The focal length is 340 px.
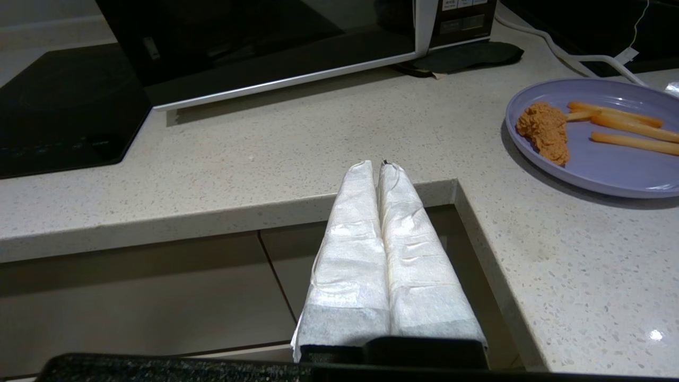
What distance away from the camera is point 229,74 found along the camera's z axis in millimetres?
416

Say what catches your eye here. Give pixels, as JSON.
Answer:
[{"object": "plate", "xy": [610, 164]}]

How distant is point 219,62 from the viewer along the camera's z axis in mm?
404

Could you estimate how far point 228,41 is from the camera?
39.7cm
